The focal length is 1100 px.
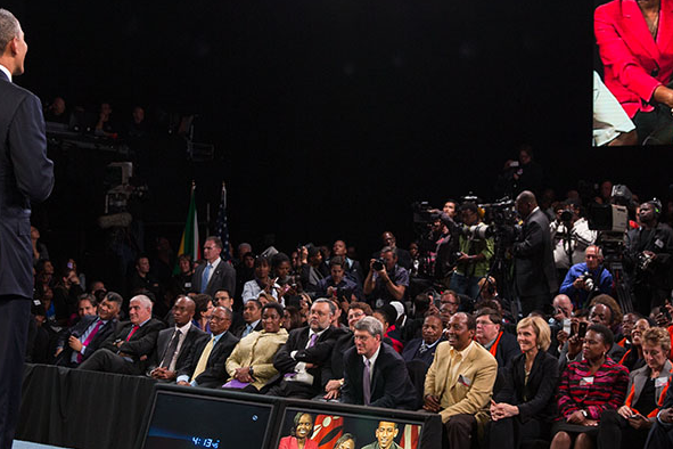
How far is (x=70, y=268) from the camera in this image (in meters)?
12.0

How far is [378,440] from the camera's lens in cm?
499

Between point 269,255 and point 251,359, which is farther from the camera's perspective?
point 269,255

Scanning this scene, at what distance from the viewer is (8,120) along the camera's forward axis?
2568mm

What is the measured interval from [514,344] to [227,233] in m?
8.00

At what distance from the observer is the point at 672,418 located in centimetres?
565

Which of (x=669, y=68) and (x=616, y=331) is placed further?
(x=669, y=68)

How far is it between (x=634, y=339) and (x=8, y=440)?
15.6 ft

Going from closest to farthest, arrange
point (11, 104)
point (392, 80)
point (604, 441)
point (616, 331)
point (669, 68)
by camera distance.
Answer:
point (11, 104) < point (604, 441) < point (616, 331) < point (669, 68) < point (392, 80)

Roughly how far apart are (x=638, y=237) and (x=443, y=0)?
553 centimetres

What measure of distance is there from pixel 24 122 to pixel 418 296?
22.2 ft

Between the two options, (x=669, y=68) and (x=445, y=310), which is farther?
(x=669, y=68)

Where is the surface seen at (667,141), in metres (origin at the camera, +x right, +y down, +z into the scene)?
(3.44, -0.85, 11.25)

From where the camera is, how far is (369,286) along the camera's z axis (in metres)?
10.4

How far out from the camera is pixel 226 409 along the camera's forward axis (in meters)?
5.35

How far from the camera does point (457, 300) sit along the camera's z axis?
8487 millimetres

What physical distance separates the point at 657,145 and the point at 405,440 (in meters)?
7.43

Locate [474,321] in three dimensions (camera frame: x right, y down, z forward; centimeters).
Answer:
(89, 63, 712)

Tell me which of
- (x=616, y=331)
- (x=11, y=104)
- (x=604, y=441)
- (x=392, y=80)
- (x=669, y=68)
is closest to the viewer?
(x=11, y=104)

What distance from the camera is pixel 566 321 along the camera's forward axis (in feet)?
24.1

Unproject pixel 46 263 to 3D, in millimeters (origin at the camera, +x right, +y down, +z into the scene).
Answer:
(-2991, 400, 11521)

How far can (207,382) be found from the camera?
25.4 ft

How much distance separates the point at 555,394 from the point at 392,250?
16.0 feet
